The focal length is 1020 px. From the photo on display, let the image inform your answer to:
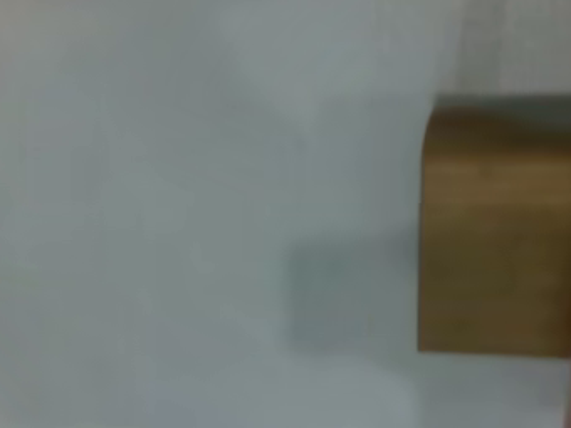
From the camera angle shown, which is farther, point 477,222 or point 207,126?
point 207,126

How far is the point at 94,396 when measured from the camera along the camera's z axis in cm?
22.0

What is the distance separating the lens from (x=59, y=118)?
0.205 m

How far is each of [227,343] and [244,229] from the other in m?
0.025

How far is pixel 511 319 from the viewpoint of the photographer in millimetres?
162

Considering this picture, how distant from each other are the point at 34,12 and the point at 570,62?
0.329ft

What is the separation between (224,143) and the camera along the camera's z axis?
20.0 centimetres

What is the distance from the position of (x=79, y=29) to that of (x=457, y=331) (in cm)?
9.3

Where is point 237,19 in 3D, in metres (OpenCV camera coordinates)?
(-0.009, -0.036, 0.193)

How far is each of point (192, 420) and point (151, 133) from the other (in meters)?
0.062

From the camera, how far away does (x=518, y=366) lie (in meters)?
0.201

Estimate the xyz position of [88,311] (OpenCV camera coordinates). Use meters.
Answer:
(-0.042, 0.021, 0.215)

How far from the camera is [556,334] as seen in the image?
0.160 metres

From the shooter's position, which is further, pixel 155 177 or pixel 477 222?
pixel 155 177

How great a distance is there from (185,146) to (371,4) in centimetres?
4.5

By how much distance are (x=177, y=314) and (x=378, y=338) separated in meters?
0.042

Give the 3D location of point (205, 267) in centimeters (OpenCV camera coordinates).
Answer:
(-1.6, 1.1, 20.7)

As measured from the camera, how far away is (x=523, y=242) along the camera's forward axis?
0.159 metres

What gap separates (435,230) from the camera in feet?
0.534

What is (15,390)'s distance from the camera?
0.732 ft

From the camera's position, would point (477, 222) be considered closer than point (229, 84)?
Yes
